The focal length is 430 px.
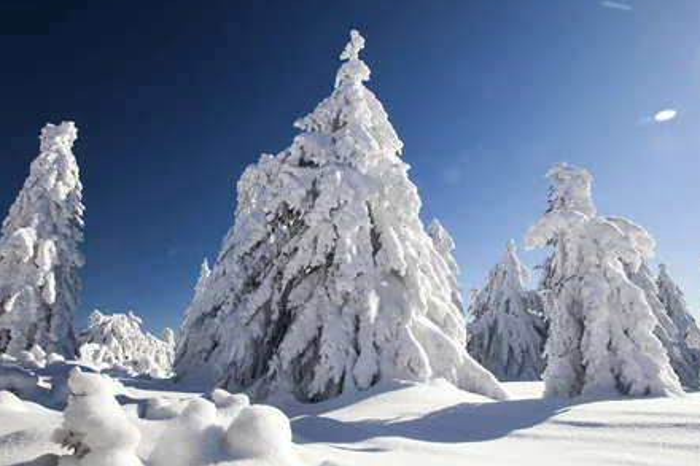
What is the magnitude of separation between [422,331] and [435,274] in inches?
92.4

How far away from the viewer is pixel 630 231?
1183cm

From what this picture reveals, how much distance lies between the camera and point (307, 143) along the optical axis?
13602 mm

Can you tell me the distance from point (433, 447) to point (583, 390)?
717 centimetres

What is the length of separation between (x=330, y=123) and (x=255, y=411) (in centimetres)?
1232

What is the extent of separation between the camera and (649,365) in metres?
10.0

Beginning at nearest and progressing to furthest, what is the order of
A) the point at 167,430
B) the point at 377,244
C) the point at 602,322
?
the point at 167,430, the point at 602,322, the point at 377,244

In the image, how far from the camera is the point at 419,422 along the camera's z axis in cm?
769

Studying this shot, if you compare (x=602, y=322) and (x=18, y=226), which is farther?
(x=18, y=226)

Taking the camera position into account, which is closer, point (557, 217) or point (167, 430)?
point (167, 430)

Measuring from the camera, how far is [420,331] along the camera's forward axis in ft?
39.0

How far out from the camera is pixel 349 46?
15.2m

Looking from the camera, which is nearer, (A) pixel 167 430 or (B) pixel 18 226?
(A) pixel 167 430

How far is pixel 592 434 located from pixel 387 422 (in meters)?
3.38

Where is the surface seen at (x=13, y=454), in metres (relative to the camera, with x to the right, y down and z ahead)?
(-2.72, 1.78, 3.77)

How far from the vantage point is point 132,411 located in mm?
5605

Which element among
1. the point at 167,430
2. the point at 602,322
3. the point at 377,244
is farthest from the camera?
the point at 377,244

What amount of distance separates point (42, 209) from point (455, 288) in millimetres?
25160

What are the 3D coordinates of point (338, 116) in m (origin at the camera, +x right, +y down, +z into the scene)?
(-0.39, -4.12, 14.73)

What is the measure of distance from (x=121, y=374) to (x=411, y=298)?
16.6 metres

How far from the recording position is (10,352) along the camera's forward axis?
22.7 meters

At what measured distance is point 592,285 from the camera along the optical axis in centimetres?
1117

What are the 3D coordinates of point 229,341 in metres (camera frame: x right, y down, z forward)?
(-4.21, 3.78, 15.73)
